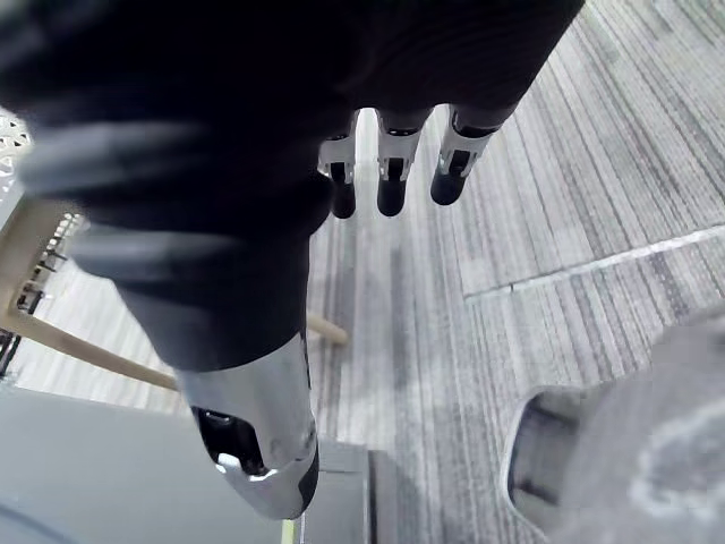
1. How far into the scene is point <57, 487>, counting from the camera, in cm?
It's 19.1 centimetres away.
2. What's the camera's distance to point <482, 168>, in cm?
55.1 centimetres from the camera.
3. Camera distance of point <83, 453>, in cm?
Roughly 20.6 centimetres.
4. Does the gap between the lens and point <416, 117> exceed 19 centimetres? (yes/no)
No.
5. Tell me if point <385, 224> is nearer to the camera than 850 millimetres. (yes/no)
Yes.
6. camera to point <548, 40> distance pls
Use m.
Somewhere near 0.068 metres.
